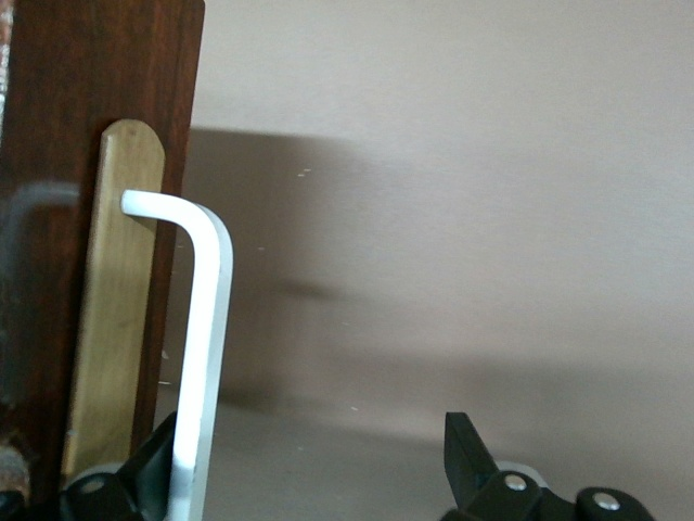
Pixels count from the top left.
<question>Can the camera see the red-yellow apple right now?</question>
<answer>no</answer>
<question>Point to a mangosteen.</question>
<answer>not in frame</answer>
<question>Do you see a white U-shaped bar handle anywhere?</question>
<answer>yes</answer>
